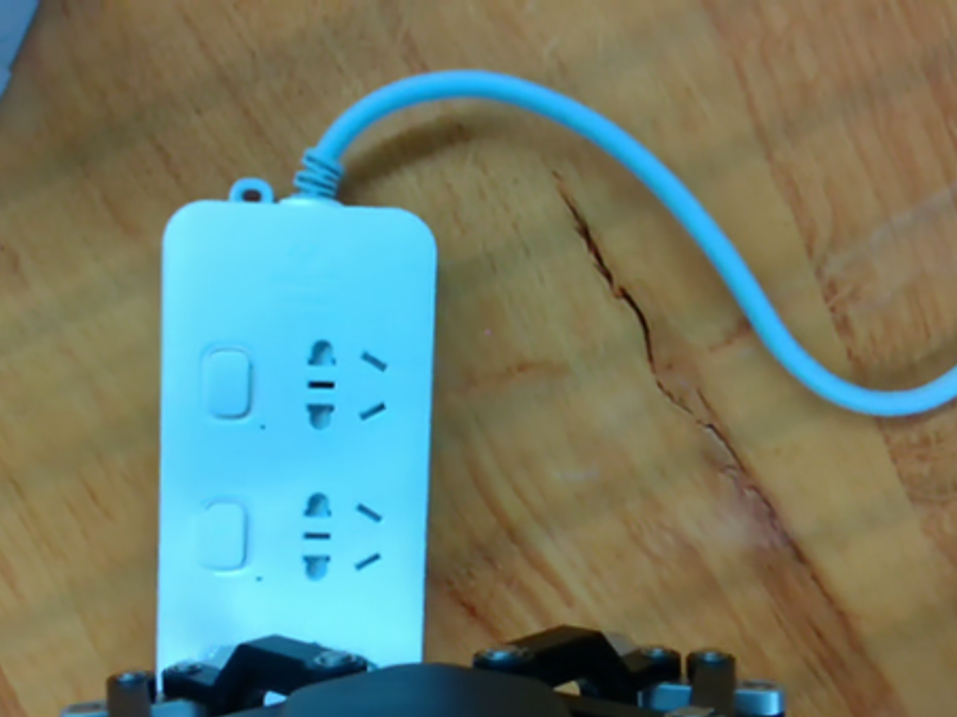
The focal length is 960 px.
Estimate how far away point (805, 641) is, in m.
0.304
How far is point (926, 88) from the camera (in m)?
0.288
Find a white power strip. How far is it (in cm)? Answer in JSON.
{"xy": [298, 276], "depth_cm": 25.9}
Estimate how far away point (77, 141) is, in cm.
28.2
